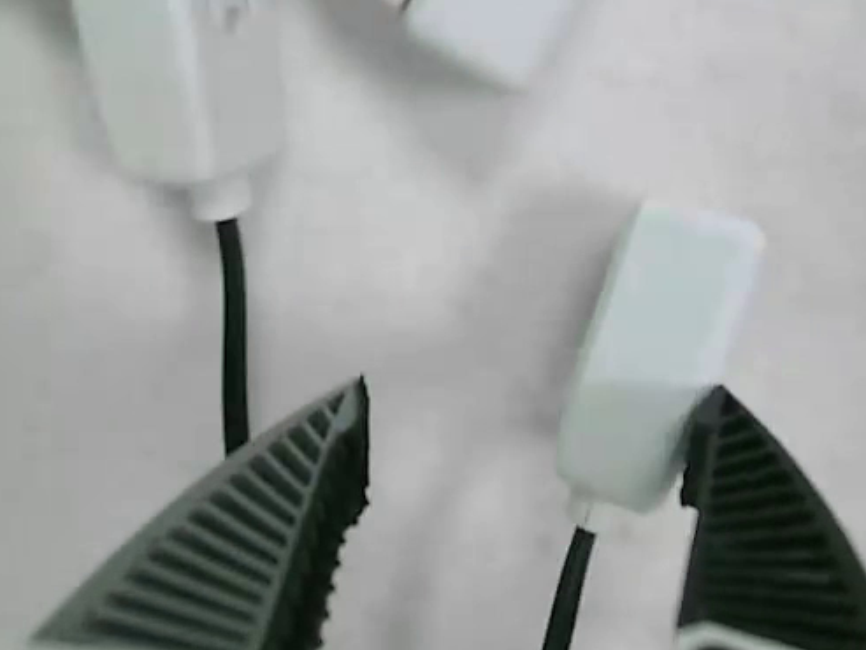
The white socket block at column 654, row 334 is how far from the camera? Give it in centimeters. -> Approximately 12.6 centimeters.
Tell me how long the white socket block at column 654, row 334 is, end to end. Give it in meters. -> Approximately 0.057 meters.
